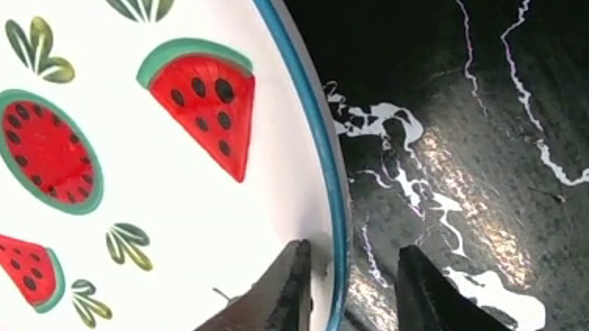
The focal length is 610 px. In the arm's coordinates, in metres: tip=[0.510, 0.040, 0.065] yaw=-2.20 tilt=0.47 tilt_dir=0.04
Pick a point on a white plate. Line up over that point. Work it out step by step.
White plate: at (153, 91)
Where the gripper would land: (407, 159)
Offset right in the picture ≈ -0.054 m
Offset up in the picture ≈ 0.035 m
Picture right, in the arm's axes = (cos(yaw), sin(yaw)) = (cos(-2.20), sin(-2.20)) = (-0.589, -0.808)
Picture up, in the arm's axes = (-sin(yaw), cos(yaw)) = (0.808, -0.589)
Move = offset right × picture right + offset up × picture up = -0.054 × (-0.589, -0.808) + 0.035 × (0.808, -0.589) = (0.060, 0.023) m
New position = tip + move = (0.510, 0.040) + (0.060, 0.023) = (0.570, 0.063) m
Length of the move = √(0.060² + 0.023²) = 0.064 m
Lined up before the move (within 0.02 m)? 0.064 ≥ 0.02, so no
